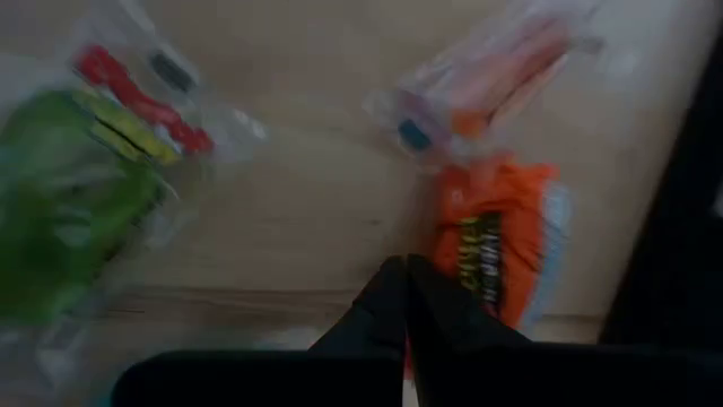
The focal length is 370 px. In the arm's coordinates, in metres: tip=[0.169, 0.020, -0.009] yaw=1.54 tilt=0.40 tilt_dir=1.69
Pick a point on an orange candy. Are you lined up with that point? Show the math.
Orange candy: at (490, 244)
Where the gripper would land: (395, 262)
Error right in the picture: about 0.025 m
Error up in the picture: about 0.007 m
Picture right, in the arm's axes = (cos(yaw), sin(yaw)) = (cos(1.54), sin(1.54)) = (0.031, 1.000)
Picture up, in the arm's axes = (-sin(yaw), cos(yaw)) = (-1.000, 0.031)
Move = error right * picture right + error up * picture up = 0.025 * (0.031, 1.000) + 0.007 * (-1.000, 0.031) = (-0.006, 0.025) m
Goal = tip + move = (0.169, 0.020) + (-0.006, 0.025) = (0.163, 0.045) m
Distance to move = sqrt((-0.006)^2 + 0.025^2) = 0.026 m
Lined up (within 0.02 m)? 0.026 >= 0.02, so no
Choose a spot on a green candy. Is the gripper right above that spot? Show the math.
Green candy: at (68, 215)
Where the gripper would land: (395, 262)
Error right in the picture: about -0.075 m
Error up in the picture: about 0.028 m
Picture right, in the arm's axes = (cos(yaw), sin(yaw)) = (cos(1.54), sin(1.54)) = (0.031, 1.000)
Picture up, in the arm's axes = (-sin(yaw), cos(yaw)) = (-1.000, 0.031)
Move = error right * picture right + error up * picture up = -0.075 * (0.031, 1.000) + 0.028 * (-1.000, 0.031) = (-0.030, -0.074) m
Goal = tip + move = (0.169, 0.020) + (-0.030, -0.074) = (0.139, -0.054) m
Distance to move = sqrt((-0.030)^2 + (-0.074)^2) = 0.080 m
Lined up (within 0.02 m)? 0.080 >= 0.02, so no
